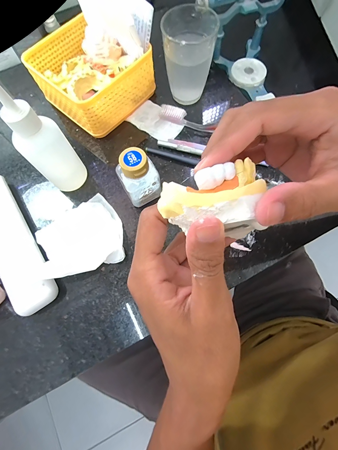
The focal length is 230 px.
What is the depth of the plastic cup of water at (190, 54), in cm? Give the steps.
Opposite edges: (195, 3), (174, 100)
Physical size: about 13.6 cm
Size in the image = sqrt((195 - 174)^2 + (100 - 3)^2) = 99 px
Distance from the camera = focal length * physical size / size in the image = 230 * 13.6 / 99 = 31.6 cm
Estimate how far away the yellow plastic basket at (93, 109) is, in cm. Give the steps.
Opposite edges: (58, 29), (134, 111)
Physical size: about 16.2 cm
Size in the image = sqrt((134 - 58)^2 + (111 - 29)^2) = 112 px
Distance from the camera = focal length * physical size / size in the image = 230 * 16.2 / 112 = 33.3 cm
